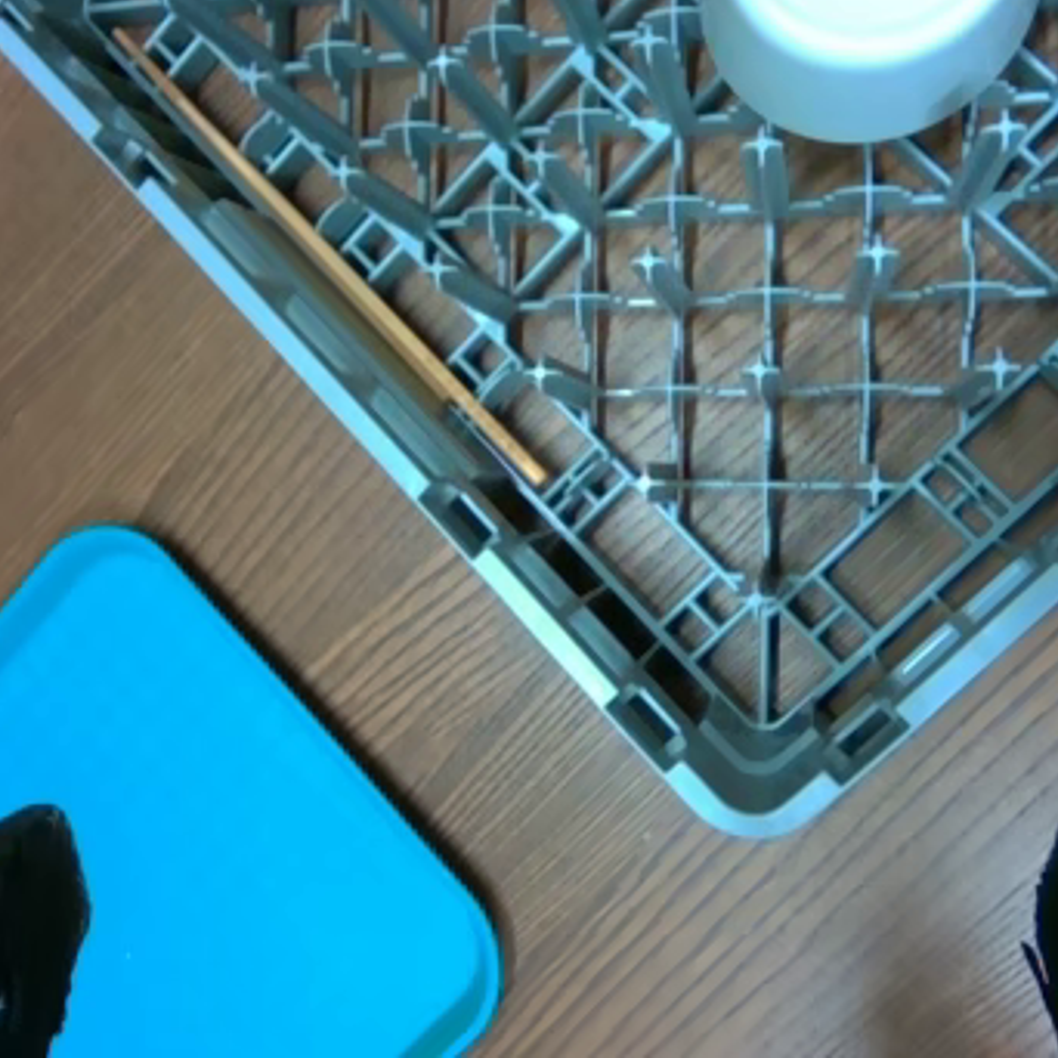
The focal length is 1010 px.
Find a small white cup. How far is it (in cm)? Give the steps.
Position in the image: (864, 35)
Edges: (709, 43), (1019, 43)
Apparent size = 1019 - 709 = 310 px
Real size ≈ 10.2 cm
Distance = focal length × real size / apparent size = 1010 × 10.2 / 310 = 33.2 cm
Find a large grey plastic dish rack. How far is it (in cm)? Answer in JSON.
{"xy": [576, 72], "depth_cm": 41.7}
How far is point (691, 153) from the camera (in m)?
0.412
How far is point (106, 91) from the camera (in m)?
0.412
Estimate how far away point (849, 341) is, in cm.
40.1
